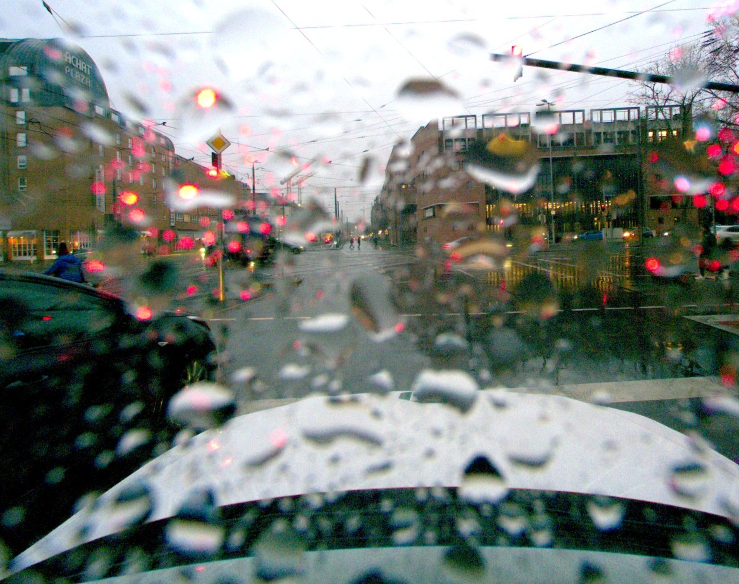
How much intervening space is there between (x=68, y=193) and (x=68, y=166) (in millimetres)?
3457

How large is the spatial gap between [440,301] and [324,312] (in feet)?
8.72

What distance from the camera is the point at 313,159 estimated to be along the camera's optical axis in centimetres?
1134

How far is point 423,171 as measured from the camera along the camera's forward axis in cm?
7384

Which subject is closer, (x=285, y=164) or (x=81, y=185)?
(x=285, y=164)

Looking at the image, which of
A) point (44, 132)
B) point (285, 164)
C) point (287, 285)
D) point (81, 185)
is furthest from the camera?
point (81, 185)

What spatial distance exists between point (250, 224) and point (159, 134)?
2044 centimetres

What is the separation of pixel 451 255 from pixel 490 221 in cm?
3902

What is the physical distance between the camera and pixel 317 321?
7.80 metres

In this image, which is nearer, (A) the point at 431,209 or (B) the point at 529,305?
(B) the point at 529,305

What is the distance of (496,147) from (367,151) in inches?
1895

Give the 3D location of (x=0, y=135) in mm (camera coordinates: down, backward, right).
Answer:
(-19589, -57133, -45273)

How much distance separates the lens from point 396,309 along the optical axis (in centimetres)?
881

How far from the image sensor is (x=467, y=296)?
9974 mm

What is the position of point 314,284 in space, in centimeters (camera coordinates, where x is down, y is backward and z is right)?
(-27, -1421, -170)

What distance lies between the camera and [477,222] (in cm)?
6385

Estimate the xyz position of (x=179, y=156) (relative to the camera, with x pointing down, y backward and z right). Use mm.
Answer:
(-3287, -10674, -4572)

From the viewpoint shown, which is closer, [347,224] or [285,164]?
[285,164]

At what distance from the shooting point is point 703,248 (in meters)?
12.0

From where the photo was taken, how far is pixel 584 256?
38291mm

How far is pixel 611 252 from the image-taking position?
24508 millimetres

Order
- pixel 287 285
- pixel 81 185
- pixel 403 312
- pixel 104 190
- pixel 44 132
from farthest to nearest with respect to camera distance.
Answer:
1. pixel 104 190
2. pixel 81 185
3. pixel 44 132
4. pixel 287 285
5. pixel 403 312

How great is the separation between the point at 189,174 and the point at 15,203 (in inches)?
2448
